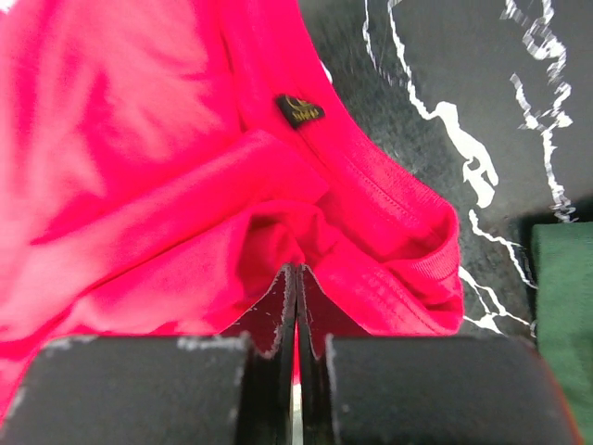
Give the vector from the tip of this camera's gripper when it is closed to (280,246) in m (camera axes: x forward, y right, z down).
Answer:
(0.007, -0.007, -0.011)

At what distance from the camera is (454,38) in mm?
154

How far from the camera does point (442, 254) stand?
0.156 m

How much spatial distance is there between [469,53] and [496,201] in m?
0.067

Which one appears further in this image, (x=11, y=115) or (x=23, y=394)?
(x=11, y=115)

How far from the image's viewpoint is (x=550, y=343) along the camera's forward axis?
0.177 m

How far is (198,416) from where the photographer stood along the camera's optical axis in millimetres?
30

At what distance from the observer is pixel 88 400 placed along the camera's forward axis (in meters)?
0.031

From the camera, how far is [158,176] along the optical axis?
15.8cm

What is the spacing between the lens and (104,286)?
0.512ft

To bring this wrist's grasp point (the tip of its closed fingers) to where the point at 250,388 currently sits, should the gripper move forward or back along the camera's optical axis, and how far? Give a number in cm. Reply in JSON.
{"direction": "back", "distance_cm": 10.9}

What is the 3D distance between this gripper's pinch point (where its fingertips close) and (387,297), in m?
0.041

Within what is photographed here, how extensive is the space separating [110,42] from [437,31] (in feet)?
0.451

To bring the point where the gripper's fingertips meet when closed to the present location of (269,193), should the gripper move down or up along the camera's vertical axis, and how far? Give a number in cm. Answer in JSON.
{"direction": "up", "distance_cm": 3.4}

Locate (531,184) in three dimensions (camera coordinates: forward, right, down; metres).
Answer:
(0.166, 0.107, -0.020)

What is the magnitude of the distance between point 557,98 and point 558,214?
0.052 m

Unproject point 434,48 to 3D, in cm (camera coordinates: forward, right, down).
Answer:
(15.5, 5.8, -7.7)

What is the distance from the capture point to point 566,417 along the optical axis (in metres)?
0.030

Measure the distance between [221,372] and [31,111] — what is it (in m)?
0.176

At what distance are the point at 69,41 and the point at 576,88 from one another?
0.713 ft

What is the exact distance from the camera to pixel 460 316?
0.169 metres

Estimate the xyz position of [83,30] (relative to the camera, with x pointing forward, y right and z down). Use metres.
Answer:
(0.148, -0.089, -0.081)

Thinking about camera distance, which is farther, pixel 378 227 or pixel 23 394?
pixel 378 227

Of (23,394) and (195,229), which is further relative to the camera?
(195,229)

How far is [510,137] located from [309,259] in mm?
106
